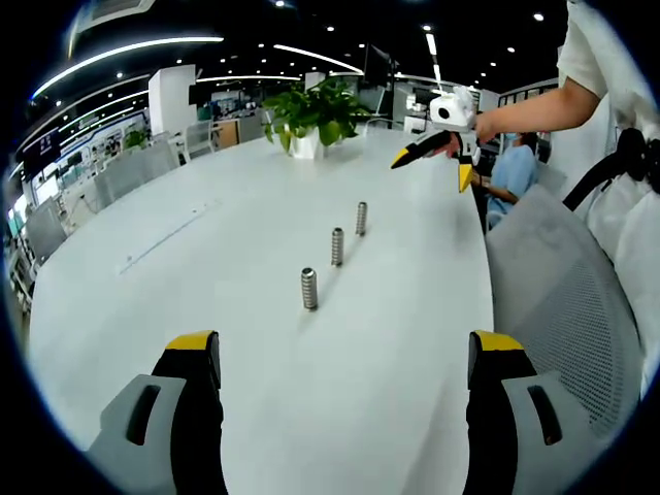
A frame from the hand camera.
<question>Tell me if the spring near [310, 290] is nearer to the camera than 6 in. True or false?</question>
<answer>False.</answer>
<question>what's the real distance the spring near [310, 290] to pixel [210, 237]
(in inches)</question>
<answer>Approximately 10 in.</answer>
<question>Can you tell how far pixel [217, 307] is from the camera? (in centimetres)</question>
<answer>Roughly 23 cm from the viewpoint.</answer>
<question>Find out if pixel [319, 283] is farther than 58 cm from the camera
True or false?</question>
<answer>False.</answer>
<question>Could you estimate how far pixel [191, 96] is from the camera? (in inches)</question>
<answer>Depth: 91 in.</answer>
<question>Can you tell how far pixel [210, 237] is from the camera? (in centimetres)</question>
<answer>Roughly 35 cm from the viewpoint.</answer>
